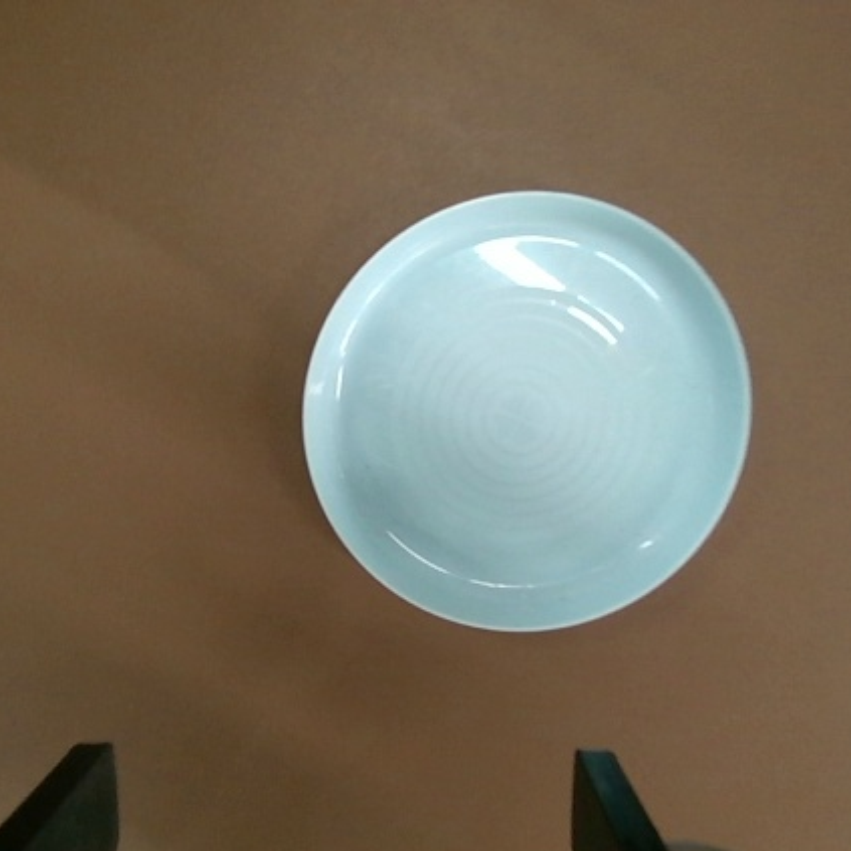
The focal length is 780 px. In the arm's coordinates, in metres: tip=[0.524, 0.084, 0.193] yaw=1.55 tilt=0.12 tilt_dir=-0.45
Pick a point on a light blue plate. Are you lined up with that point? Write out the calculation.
Light blue plate: pixel (530, 387)
Going straight down, the gripper lands at: (396, 525)
Error right in the picture ≈ 0.058 m
Error up in the picture ≈ 0.061 m
Picture right, in the arm's axes = (cos(yaw), sin(yaw)) = (cos(1.55), sin(1.55)) = (0.021, 1.000)
Picture up, in the arm's axes = (-sin(yaw), cos(yaw)) = (-1.000, 0.021)
Move = error right · picture right + error up · picture up = 0.058 · (0.021, 1.000) + 0.061 · (-1.000, 0.021) = (-0.060, 0.059) m
Goal = tip + move = (0.524, 0.084) + (-0.060, 0.059) = (0.464, 0.143) m
Distance to move = √((-0.060)² + 0.059²) = 0.084 m
Lined up (within 0.02 m)? 0.084 ≥ 0.02, so no
